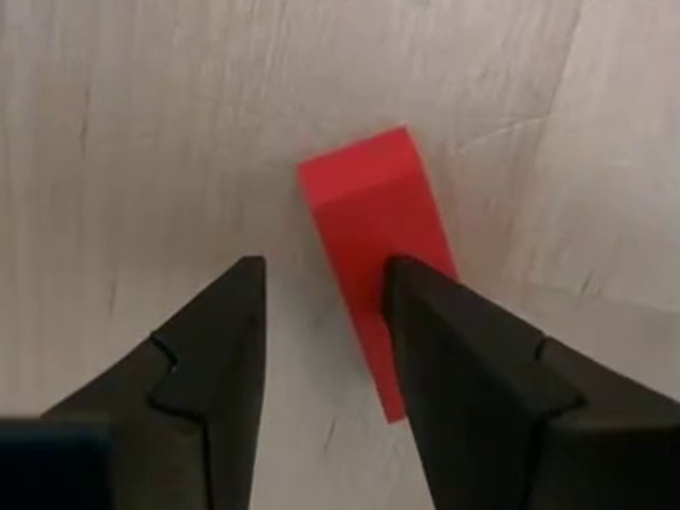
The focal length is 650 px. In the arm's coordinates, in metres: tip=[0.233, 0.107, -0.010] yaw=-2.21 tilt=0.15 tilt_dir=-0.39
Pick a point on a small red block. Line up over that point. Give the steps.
Small red block: pixel (367, 219)
Going straight down, the gripper lands at: (337, 284)
Gap right in the image ≈ 0.003 m
Gap up in the image ≈ 0.012 m
Image right, in the arm's axes = (cos(yaw), sin(yaw)) = (cos(-2.21), sin(-2.21)) = (-0.597, -0.803)
Image up, in the arm's axes = (-sin(yaw), cos(yaw)) = (0.803, -0.597)
Move = gap right · image right + gap up · image up = 0.003 · (-0.597, -0.803) + 0.012 · (0.803, -0.597) = (0.008, -0.010) m
Target = tip + move = (0.233, 0.107) + (0.008, -0.010) = (0.241, 0.097) m
Length of the move = √(0.008² + (-0.010)²) = 0.013 m
Lined up to begin with (within 0.02 m)? 0.013 < 0.02, so yes
